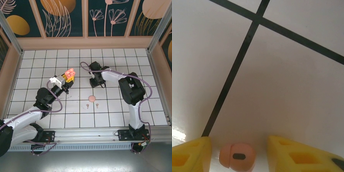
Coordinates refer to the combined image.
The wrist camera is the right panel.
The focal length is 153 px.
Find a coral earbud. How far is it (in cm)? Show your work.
Location: (237, 157)
Opposite edges: (224, 145), (252, 169)
Apparent size = sqrt((252 - 224)^2 + (169 - 145)^2) = 37 px
Real size: about 2.0 cm
Distance = focal length * real size / apparent size = 153 * 2.0 / 37 = 8.3 cm
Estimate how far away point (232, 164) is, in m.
0.084
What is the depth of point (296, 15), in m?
0.081
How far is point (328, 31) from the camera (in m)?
0.082
